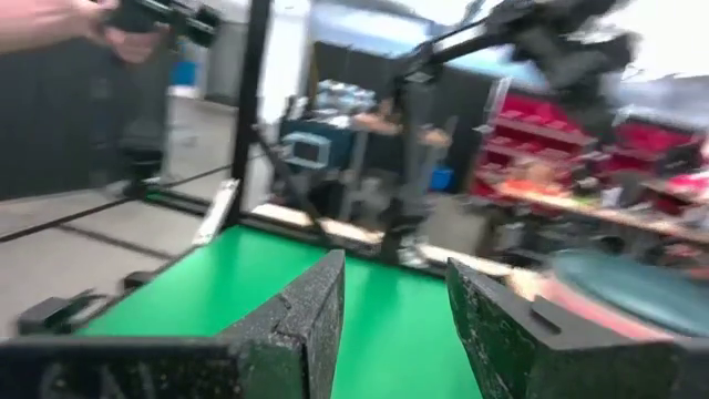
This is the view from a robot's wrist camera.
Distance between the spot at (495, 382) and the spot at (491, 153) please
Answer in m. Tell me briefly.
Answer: Close to 3.89 m.
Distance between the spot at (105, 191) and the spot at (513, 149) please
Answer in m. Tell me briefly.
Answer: Close to 3.75 m.
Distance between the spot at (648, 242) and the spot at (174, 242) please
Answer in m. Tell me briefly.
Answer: Close to 3.72 m.
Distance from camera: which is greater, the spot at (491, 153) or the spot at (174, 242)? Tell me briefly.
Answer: It would be the spot at (491, 153).
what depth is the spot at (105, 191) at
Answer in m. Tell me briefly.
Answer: It's about 2.85 m away.
